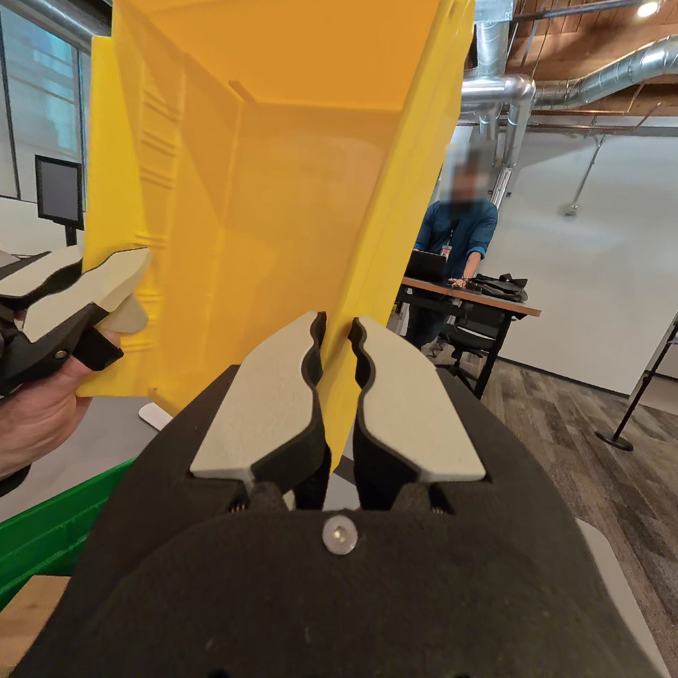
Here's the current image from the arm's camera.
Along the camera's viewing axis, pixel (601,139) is three hundred twenty-nine centimetres out.
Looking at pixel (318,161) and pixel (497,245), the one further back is pixel (497,245).
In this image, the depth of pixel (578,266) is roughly three hundred fifty-six centimetres.
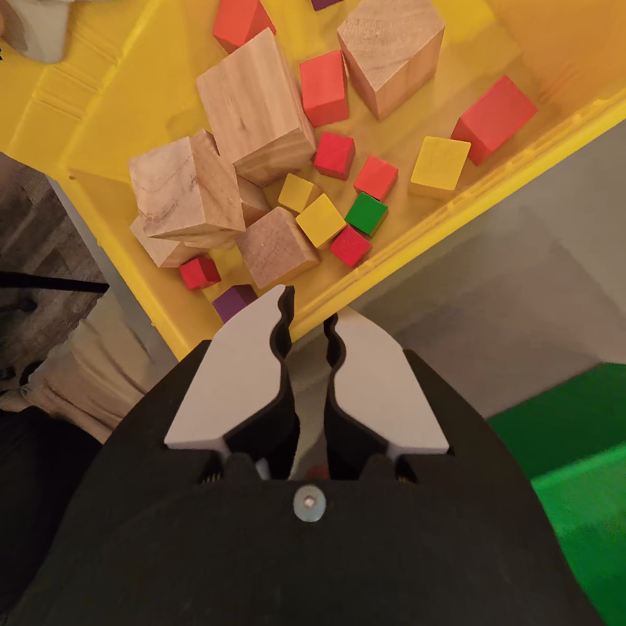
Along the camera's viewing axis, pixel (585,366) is twenty centimetres out.
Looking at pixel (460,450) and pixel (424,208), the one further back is pixel (424,208).
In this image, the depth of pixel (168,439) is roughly six centimetres.
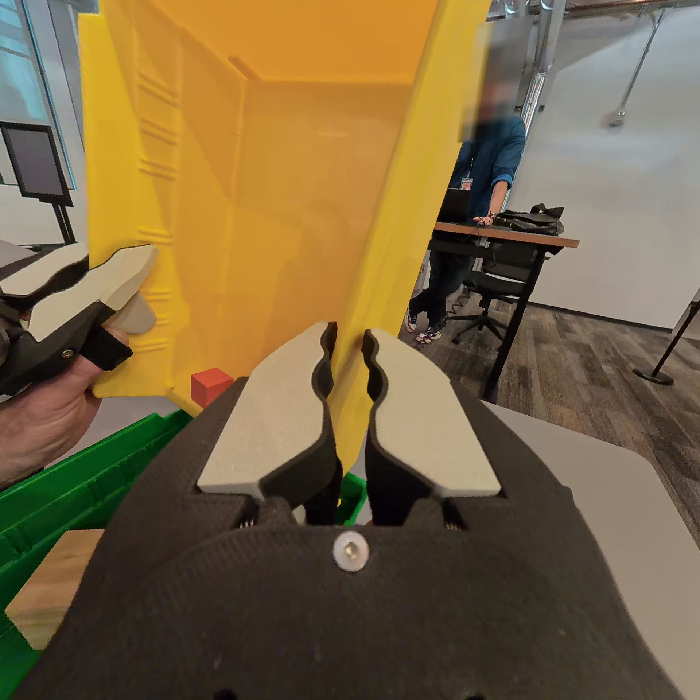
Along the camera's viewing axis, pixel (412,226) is fourteen centimetres out.
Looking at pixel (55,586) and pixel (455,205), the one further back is pixel (455,205).
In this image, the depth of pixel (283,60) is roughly nineteen centimetres.
